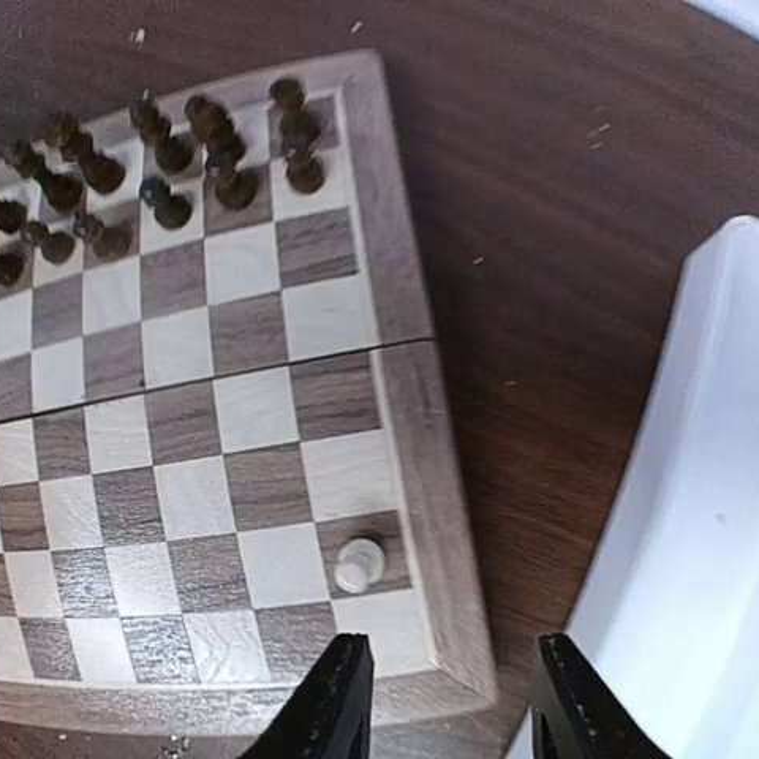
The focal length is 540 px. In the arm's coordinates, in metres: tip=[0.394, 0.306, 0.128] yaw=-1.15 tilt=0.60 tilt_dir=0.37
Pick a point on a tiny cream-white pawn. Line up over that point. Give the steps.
Tiny cream-white pawn: at (359, 570)
Spot straight below the gripper: (441, 576)
Offset right in the image ≈ -0.029 m
Offset up in the image ≈ 0.004 m
Image right, in the arm's axes = (cos(yaw), sin(yaw)) = (cos(-1.15), sin(-1.15)) = (0.408, -0.913)
Image up, in the arm's axes = (-sin(yaw), cos(yaw)) = (0.913, 0.408)
Move = offset right × image right + offset up × image up = -0.029 × (0.408, -0.913) + 0.004 × (0.913, 0.408) = (-0.008, 0.028) m
New position = tip + move = (0.394, 0.306) + (-0.008, 0.028) = (0.386, 0.334) m
Length of the move = √((-0.008)² + 0.028²) = 0.029 m
Lined up to begin with (within 0.02 m)? 0.029 ≥ 0.02, so no
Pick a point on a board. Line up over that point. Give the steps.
Board: at (169, 426)
Spot straight below the gripper: (441, 576)
Offset right in the image ≈ -0.104 m
Offset up in the image ≈ 0.054 m
Image right, in the arm's axes = (cos(yaw), sin(yaw)) = (cos(-1.15), sin(-1.15)) = (0.408, -0.913)
Image up, in the arm's axes = (-sin(yaw), cos(yaw)) = (0.913, 0.408)
Move = offset right × image right + offset up × image up = -0.104 × (0.408, -0.913) + 0.054 × (0.913, 0.408) = (0.007, 0.117) m
New position = tip + move = (0.394, 0.306) + (0.007, 0.117) = (0.401, 0.423) m
Length of the move = √(0.007² + 0.117²) = 0.117 m
Lined up to begin with (within 0.02 m)? 0.117 ≥ 0.02, so no
